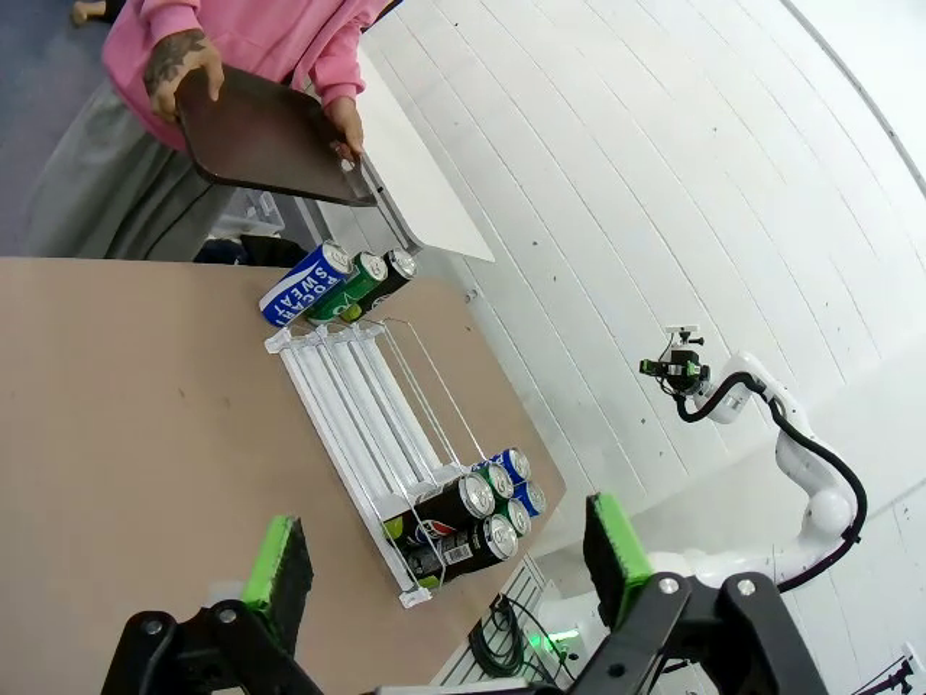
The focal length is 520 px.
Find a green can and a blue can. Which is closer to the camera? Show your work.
Green can: pixel (371, 271), depth ≈ 69.2 cm
Blue can: pixel (326, 267), depth ≈ 61.7 cm
Depths: 61.7 < 69.2
Closer: blue can
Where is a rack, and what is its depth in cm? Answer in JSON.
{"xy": [391, 448], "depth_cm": 72.9}
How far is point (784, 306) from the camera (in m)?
1.747
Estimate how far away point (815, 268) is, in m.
1.689
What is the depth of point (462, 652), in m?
0.824
